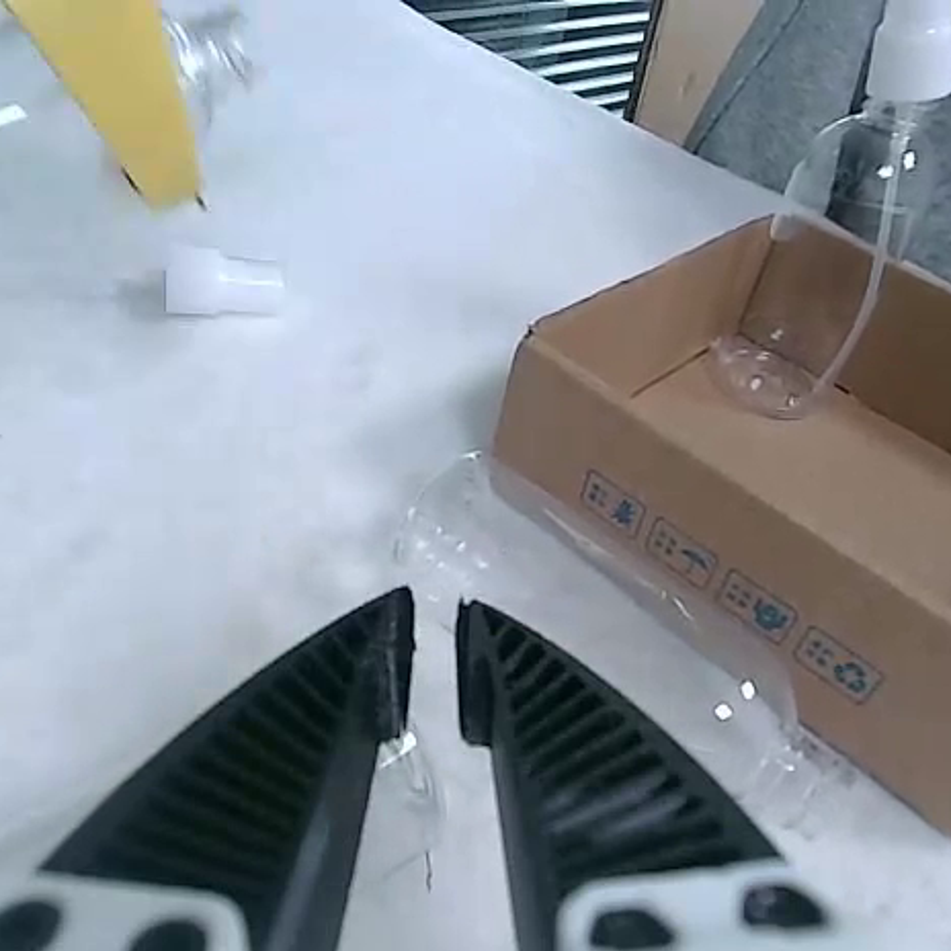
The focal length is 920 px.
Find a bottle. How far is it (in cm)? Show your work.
Pixel: (863, 179)
Edge pixels: (792, 175), (913, 234)
Size in pixels = √((913 - 792)² + (234 - 175)²) = 135 px
Real size ≈ 4.2 cm
Distance from the camera = focal length · real size / size in pixels = 920 · 4.2 / 135 = 28.6 cm
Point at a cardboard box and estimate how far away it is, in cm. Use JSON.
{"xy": [911, 538], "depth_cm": 28.8}
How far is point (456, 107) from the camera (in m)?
0.48
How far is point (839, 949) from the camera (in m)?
0.07
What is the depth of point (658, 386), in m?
0.33
